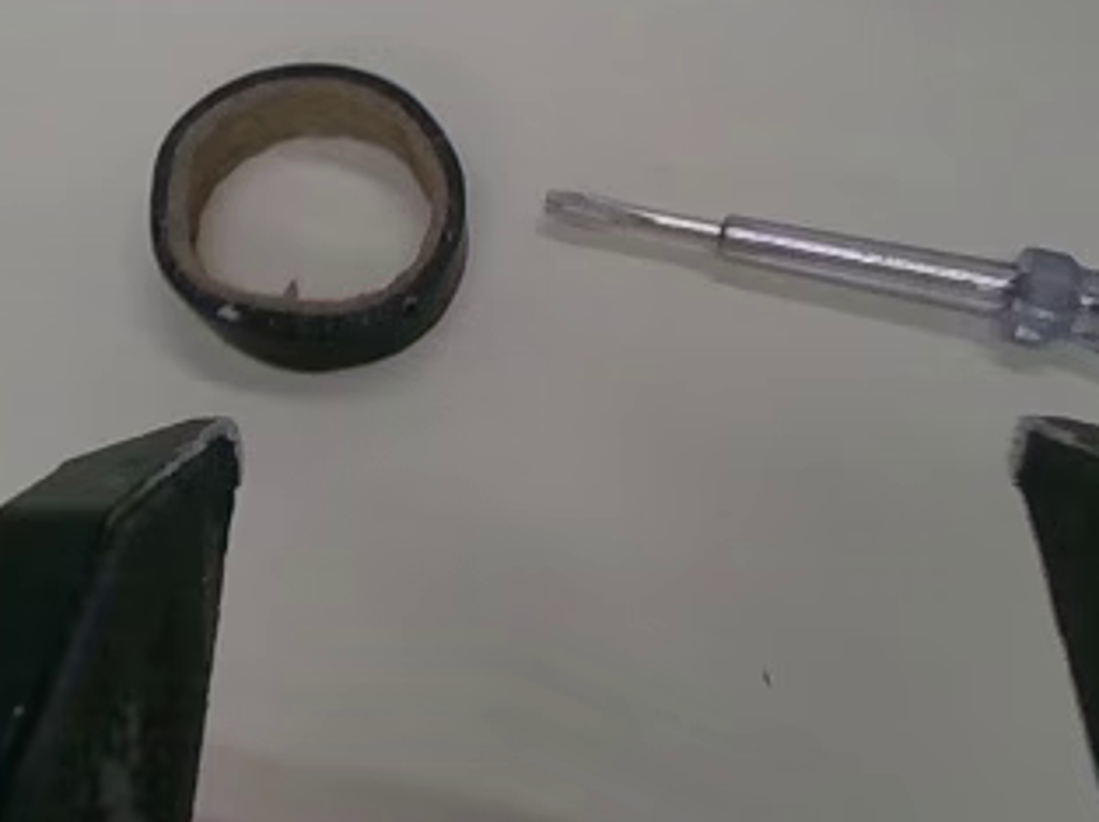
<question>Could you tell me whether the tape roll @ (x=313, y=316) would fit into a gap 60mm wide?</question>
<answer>Yes.</answer>
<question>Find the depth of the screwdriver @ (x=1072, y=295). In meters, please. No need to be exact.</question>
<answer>Around 0.18m.</answer>
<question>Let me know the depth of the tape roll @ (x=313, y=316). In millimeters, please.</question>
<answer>Around 176mm.</answer>
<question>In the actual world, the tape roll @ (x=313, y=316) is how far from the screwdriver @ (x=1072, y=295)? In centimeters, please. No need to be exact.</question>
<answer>Around 10cm.</answer>
